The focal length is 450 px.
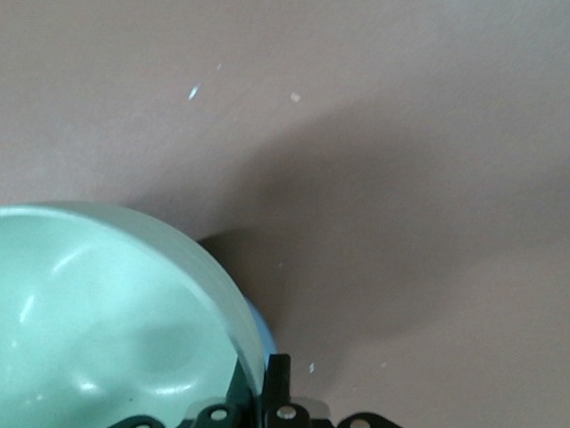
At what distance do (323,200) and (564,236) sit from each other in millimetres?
129

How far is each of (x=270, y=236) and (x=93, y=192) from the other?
116 mm

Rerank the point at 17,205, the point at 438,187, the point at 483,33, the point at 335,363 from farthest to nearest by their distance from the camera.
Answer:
the point at 335,363 → the point at 438,187 → the point at 483,33 → the point at 17,205

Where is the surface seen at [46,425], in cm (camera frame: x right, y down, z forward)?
(-9.9, 8.8, 18.4)

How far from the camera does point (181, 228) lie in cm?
27.4

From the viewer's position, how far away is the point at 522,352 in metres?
0.251

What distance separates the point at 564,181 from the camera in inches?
8.72

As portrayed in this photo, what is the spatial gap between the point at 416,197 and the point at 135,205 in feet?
0.553

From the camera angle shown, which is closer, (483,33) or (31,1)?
(483,33)

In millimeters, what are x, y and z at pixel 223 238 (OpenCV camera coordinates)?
(-37, 15, 270)

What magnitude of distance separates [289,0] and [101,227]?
15.8 cm

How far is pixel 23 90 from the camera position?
27.1cm

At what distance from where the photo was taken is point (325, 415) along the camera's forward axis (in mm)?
245

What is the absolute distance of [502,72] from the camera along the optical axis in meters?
0.214

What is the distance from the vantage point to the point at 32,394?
185 millimetres

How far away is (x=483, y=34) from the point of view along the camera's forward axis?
211mm

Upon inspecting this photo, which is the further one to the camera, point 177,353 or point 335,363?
point 335,363
